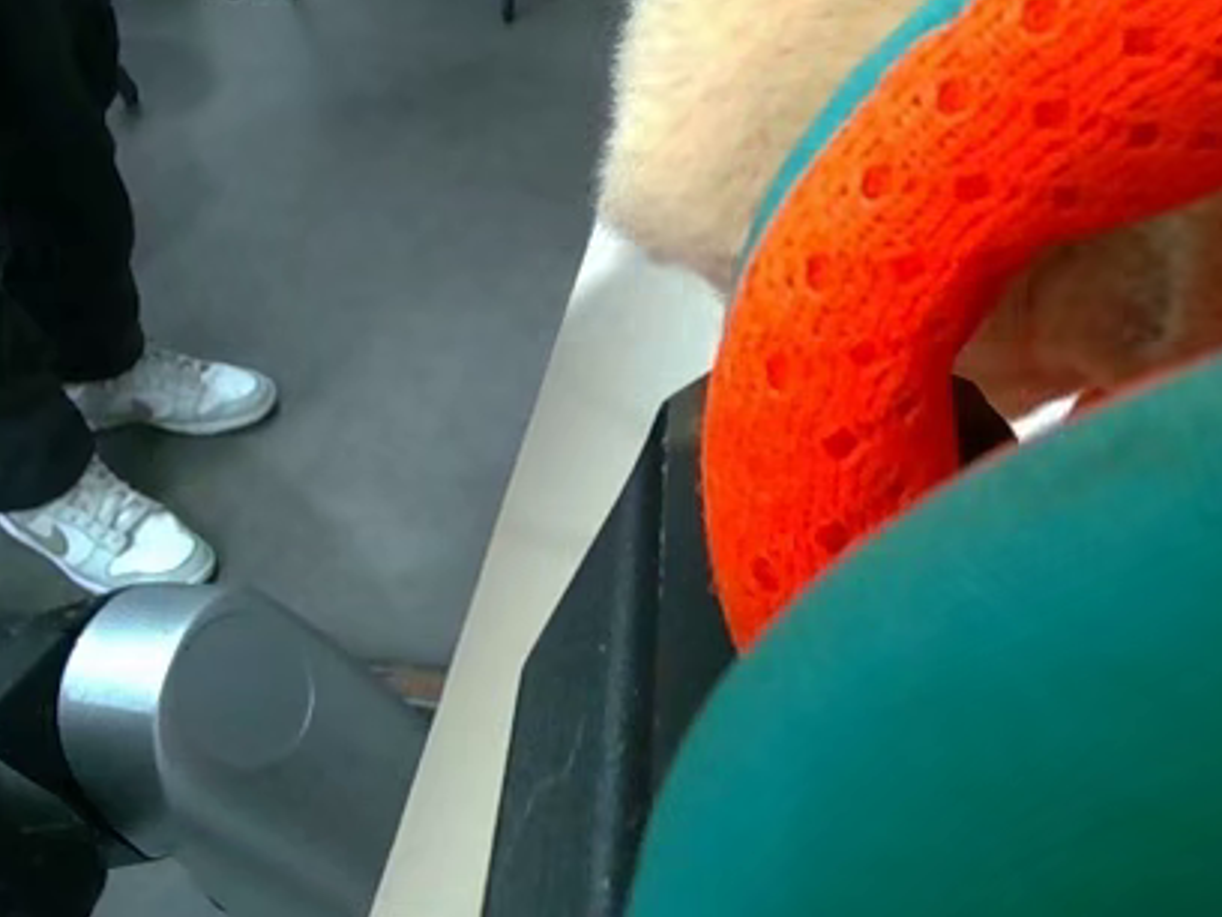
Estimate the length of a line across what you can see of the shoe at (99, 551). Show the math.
Actual size ≈ 9.4 cm
Edge pixels: (76, 583), (140, 496)
Size in the image = √((140 - 76)² + (583 - 496)²) = 108 px
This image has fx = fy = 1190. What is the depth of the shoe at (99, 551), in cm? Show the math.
Distance from the camera = focal length × actual size / size in the image = 1190 × 9.4 / 108 = 103.6 cm
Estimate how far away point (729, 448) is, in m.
0.06
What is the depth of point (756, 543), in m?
0.06
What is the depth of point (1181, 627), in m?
0.05
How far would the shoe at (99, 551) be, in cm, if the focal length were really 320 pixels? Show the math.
Distance from the camera = focal length × actual size / size in the image = 320 × 9.4 / 108 = 27.9 cm
